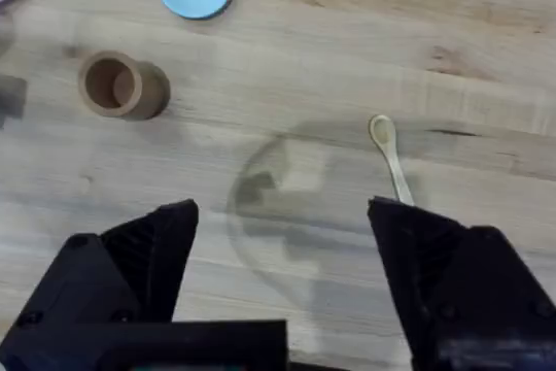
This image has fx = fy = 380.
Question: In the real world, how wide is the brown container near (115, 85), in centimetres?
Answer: Around 5.4 cm.

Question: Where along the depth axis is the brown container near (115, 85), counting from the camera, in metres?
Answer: Around 0.394 m.

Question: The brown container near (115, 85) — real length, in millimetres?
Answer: Around 84 mm.

